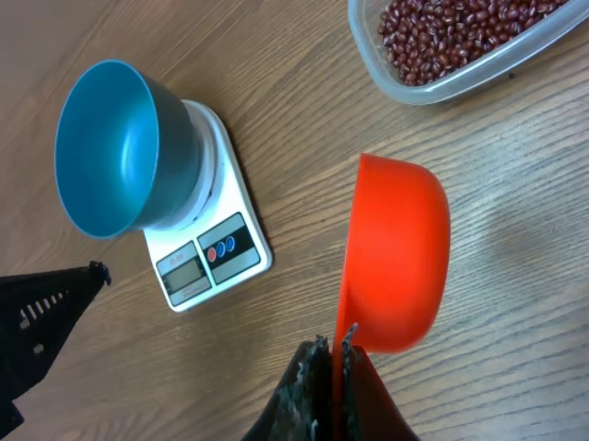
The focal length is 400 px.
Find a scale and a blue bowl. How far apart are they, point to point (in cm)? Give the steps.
Scale: at (210, 252), depth ~ 41.4 cm
Blue bowl: at (128, 151), depth ~ 44.2 cm
Difference across the image ~ 15.1 cm
Depth difference = 44.2 - 41.4 = 2.8 cm
Distance = sqrt(difference across the image**2 + depth difference**2) = sqrt(15.1**2 + 2.8**2) = 15.4 cm
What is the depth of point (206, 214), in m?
0.412
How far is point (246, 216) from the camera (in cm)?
39.0
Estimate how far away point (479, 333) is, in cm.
30.3
